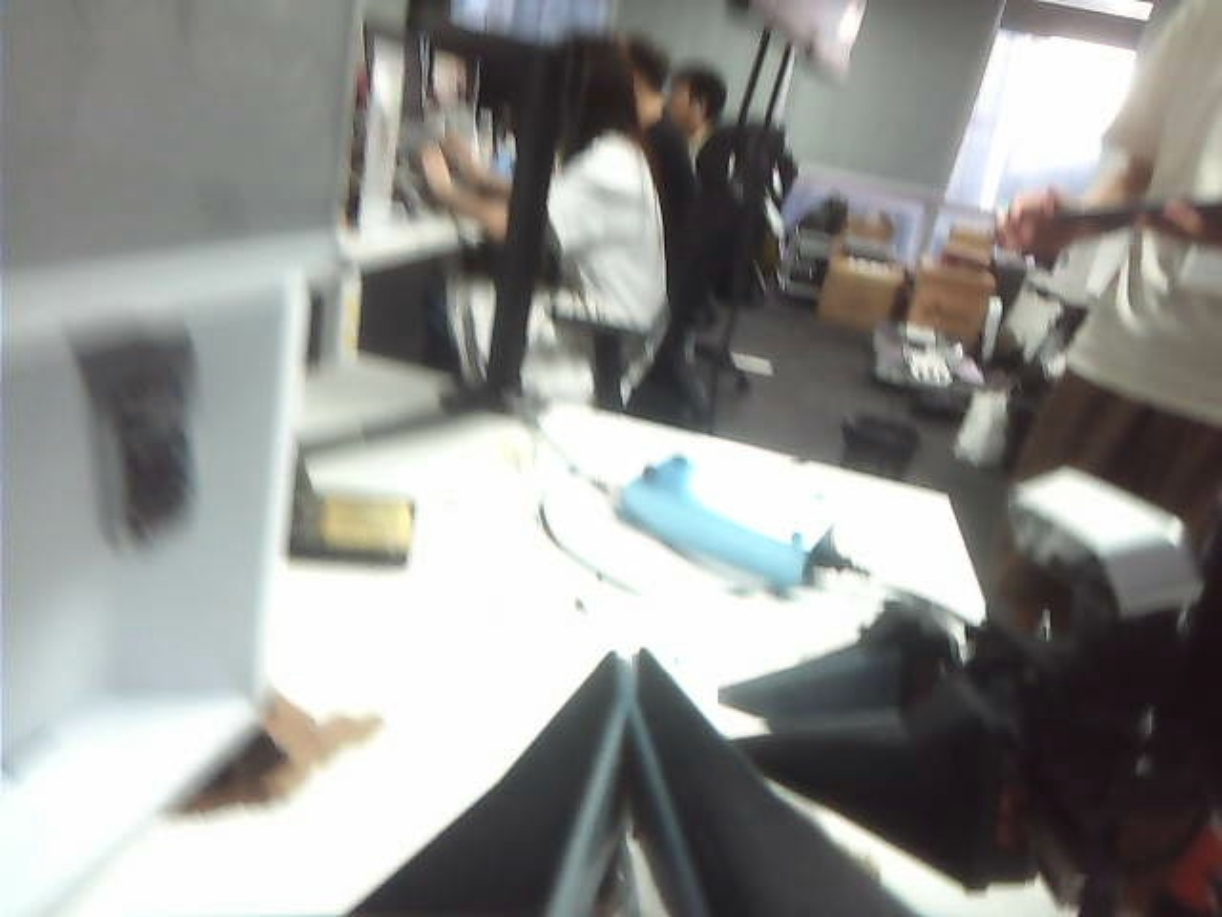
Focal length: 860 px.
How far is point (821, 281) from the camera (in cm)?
444.2
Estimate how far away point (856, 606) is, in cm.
57.5
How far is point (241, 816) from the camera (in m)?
0.35
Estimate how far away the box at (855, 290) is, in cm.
431.1
